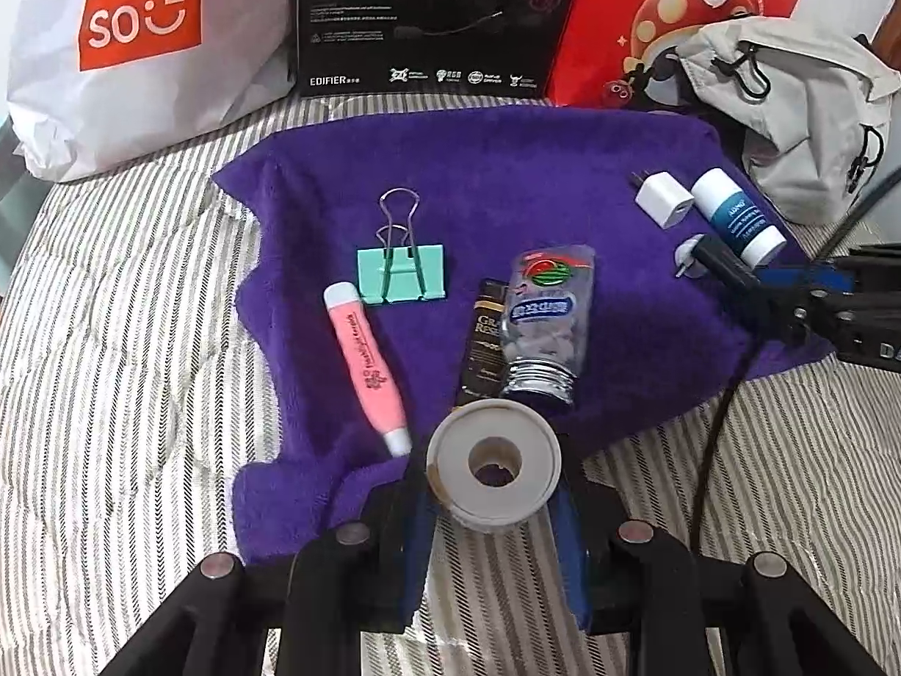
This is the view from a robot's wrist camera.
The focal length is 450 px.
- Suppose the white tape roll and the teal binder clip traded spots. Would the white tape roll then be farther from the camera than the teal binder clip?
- yes
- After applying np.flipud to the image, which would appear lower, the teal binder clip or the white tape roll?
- the teal binder clip
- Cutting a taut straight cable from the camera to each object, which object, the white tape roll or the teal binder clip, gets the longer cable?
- the teal binder clip
